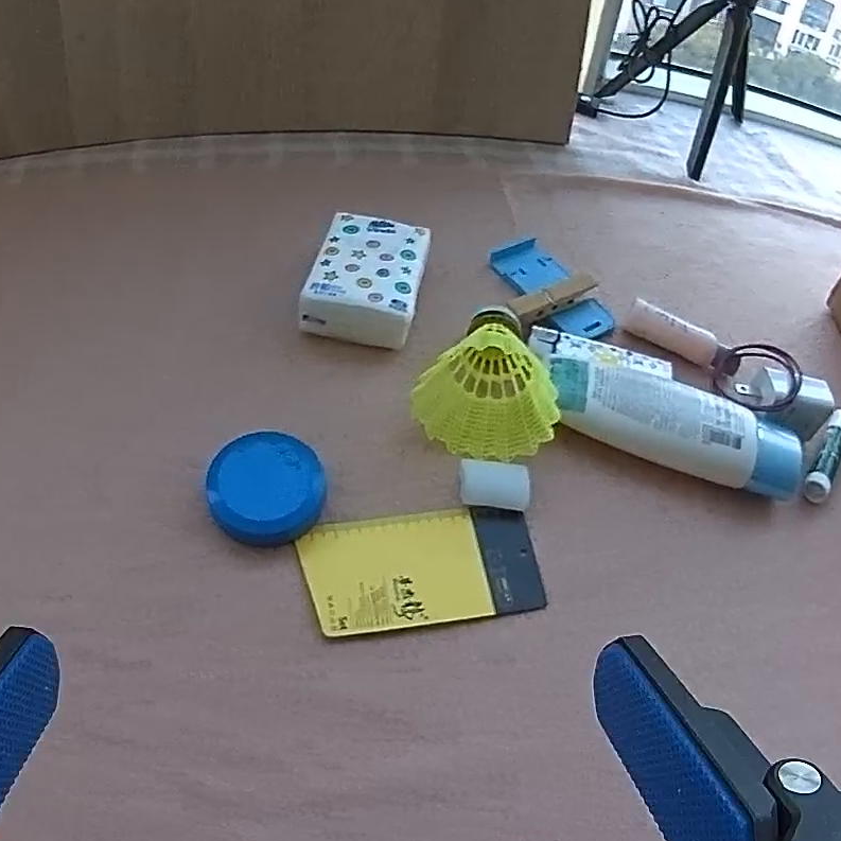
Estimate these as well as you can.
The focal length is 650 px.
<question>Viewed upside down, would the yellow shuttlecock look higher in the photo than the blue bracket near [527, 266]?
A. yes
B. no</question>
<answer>A</answer>
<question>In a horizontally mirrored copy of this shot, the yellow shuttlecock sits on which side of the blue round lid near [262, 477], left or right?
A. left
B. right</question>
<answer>A</answer>
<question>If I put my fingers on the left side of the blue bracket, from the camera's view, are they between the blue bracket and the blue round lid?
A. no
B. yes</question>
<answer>B</answer>
